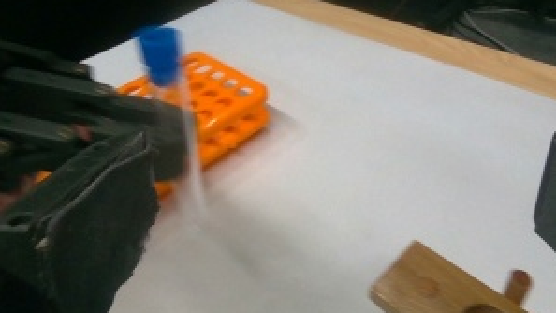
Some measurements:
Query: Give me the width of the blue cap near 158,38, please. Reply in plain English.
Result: Best guess: 13 mm.
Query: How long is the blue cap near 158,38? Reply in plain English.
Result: 22 mm, roughly.
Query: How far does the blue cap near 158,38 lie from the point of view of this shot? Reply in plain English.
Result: Roughly 155 mm.
